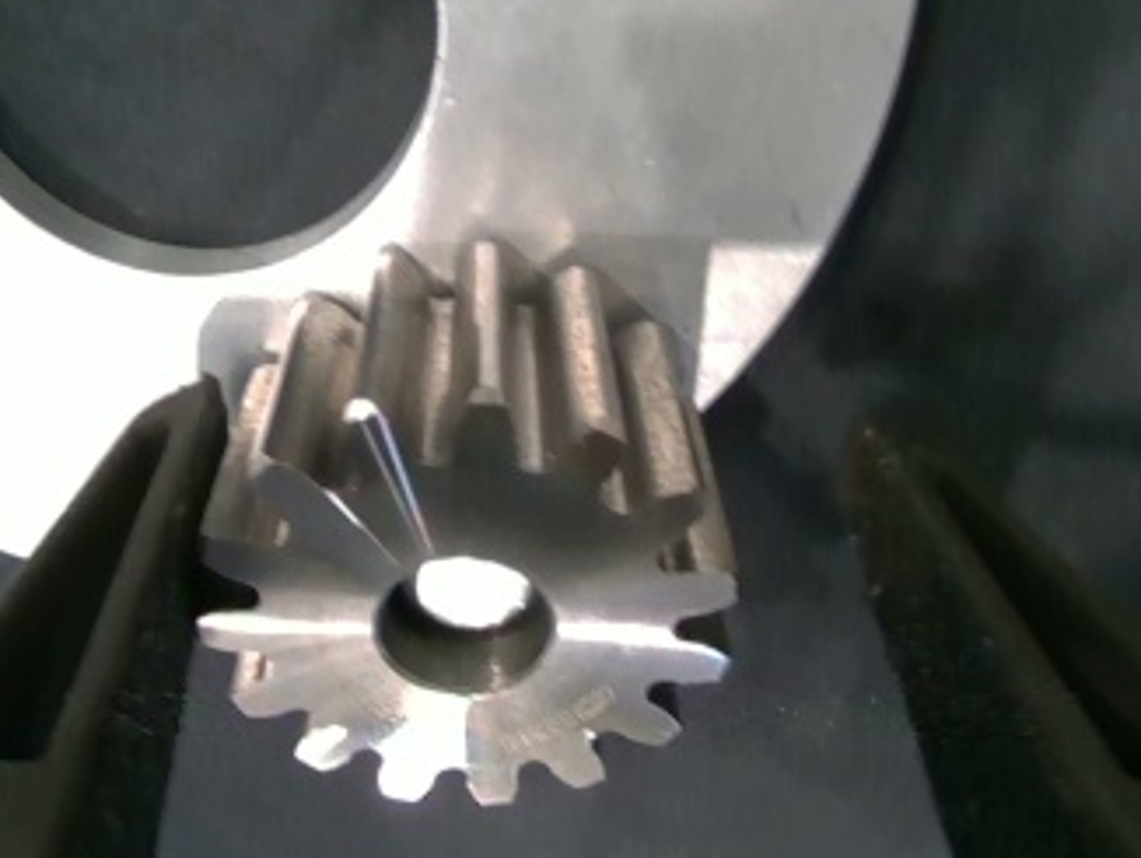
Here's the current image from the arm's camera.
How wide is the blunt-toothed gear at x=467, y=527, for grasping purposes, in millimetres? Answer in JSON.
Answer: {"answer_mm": 48}
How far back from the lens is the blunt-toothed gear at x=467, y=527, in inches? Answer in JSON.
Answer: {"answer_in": 4.0}
